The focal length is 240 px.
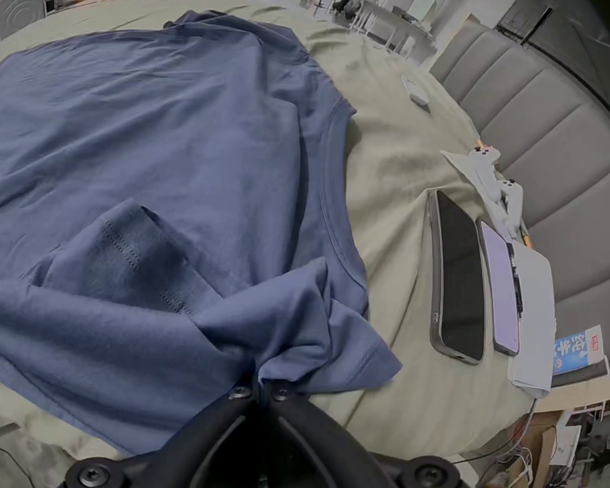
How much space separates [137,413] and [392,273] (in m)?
0.174

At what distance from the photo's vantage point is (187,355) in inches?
3.28

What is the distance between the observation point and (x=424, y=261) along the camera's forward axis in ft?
0.609

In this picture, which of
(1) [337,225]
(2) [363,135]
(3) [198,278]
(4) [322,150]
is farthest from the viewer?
(2) [363,135]

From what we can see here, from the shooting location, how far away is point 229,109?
0.171m

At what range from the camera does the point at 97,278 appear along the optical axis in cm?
8.7

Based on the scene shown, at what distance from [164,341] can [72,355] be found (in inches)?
2.12

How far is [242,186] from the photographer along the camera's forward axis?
142 mm

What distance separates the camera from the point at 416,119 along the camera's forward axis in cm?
33.6

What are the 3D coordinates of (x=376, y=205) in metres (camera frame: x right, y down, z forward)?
(0.057, -0.031, 0.187)

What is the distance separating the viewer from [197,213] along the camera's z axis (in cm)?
12.8

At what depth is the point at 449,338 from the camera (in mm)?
159

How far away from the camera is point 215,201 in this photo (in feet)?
0.442

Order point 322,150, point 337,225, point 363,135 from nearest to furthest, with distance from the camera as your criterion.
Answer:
1. point 337,225
2. point 322,150
3. point 363,135

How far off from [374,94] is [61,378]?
0.438m

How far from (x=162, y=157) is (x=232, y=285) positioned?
103 mm

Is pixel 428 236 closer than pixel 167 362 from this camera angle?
No

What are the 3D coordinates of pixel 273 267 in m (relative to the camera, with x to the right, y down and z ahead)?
(-0.016, 0.012, 0.127)

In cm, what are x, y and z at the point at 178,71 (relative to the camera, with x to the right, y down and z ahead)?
(-11.4, -17.7, 18.0)

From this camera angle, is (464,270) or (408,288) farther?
(464,270)

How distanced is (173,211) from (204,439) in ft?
0.386

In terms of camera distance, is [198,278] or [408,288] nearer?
[198,278]

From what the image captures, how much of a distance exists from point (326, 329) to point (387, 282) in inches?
2.67
